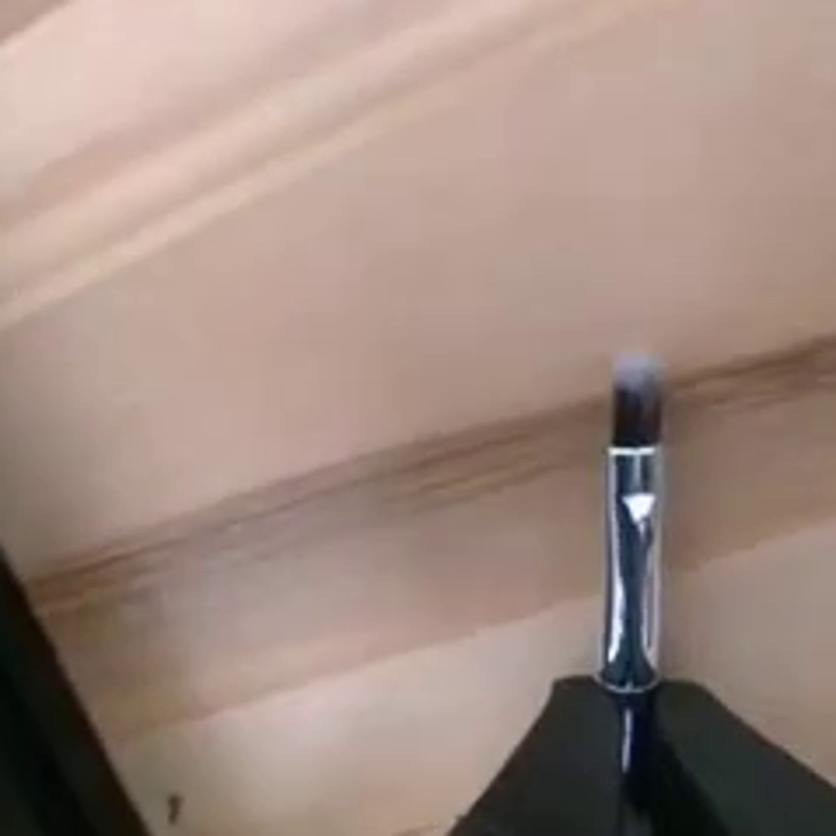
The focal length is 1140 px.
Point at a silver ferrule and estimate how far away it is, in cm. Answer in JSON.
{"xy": [638, 463], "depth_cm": 9.5}
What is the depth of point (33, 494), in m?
0.110
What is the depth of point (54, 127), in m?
0.098
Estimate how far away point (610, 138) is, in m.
0.089
